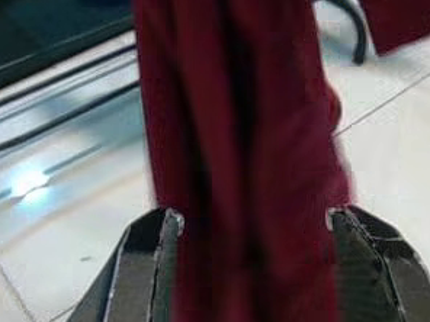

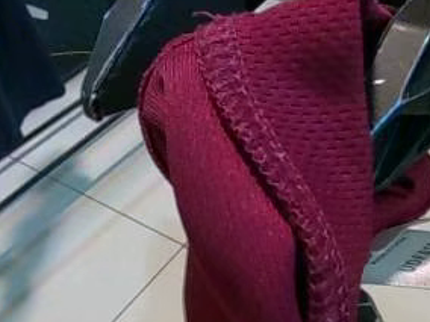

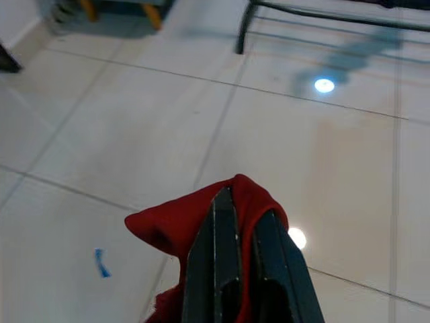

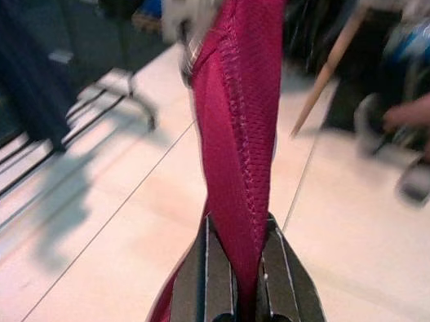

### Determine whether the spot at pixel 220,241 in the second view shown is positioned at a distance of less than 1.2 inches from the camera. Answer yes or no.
no

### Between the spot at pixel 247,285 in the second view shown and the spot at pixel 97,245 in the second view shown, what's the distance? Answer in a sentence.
It comes to 48.3 inches.

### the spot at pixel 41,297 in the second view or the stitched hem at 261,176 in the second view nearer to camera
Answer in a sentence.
The stitched hem at 261,176 in the second view is closer to the camera.

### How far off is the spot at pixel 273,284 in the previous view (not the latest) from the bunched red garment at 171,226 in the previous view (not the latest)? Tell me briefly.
Looks like 1.7 inches.

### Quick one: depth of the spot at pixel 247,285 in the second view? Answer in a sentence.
I'd estimate 2.7 inches.

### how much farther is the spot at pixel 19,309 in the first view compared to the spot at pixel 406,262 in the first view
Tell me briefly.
35.0 inches more distance.

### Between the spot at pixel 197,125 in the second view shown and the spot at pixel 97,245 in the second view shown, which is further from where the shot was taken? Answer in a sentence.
The spot at pixel 97,245 in the second view shown is further away.

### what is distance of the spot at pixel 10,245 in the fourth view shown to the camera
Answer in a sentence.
That's 39.3 inches.

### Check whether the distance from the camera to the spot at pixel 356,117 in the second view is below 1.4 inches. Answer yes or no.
no

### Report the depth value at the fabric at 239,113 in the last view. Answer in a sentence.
I'd estimate 3.3 inches.

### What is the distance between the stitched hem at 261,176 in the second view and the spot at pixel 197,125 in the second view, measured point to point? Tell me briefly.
Roughly 0.5 inches in a straight line.

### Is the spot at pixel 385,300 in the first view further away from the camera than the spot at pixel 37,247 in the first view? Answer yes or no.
no

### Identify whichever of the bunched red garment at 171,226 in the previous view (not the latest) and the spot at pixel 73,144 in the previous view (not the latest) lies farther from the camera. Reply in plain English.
The spot at pixel 73,144 in the previous view (not the latest).

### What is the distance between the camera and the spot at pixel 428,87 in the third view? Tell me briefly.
38.1 inches.

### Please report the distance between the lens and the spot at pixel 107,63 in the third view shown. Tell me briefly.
Roughly 44.0 inches from the viewpoint.

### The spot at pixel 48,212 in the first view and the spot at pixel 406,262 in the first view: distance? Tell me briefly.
roughly 42.9 inches

